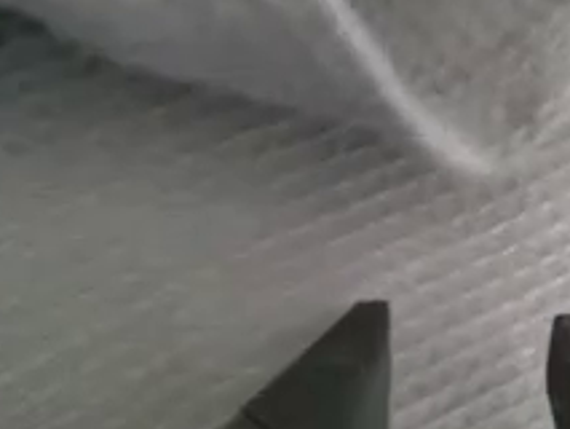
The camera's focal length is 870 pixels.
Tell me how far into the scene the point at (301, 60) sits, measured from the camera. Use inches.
4.5 in
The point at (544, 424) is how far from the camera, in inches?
5.0 in
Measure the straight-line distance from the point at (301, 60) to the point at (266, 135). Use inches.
0.5 in
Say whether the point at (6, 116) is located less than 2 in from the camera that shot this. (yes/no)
No
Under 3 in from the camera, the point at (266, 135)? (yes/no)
No
